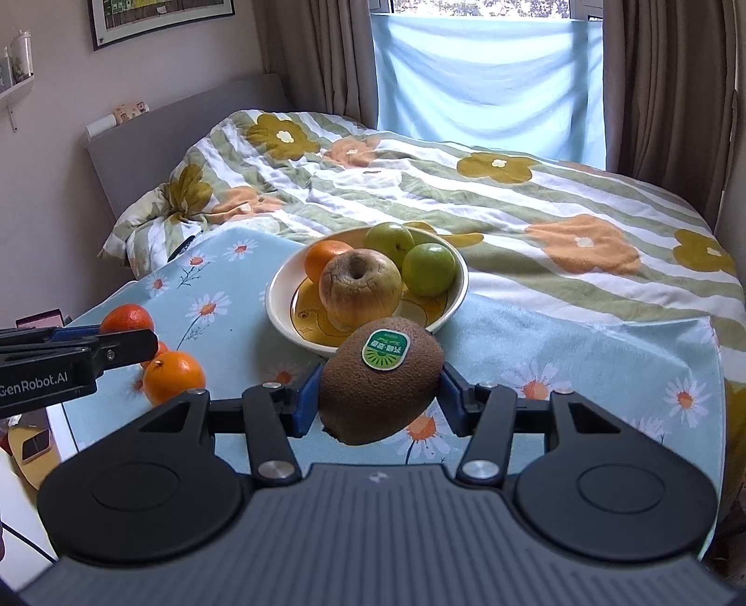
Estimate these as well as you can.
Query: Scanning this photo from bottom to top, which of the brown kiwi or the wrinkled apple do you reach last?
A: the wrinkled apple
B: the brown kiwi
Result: A
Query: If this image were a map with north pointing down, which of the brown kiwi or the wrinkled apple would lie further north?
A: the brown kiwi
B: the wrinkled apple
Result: A
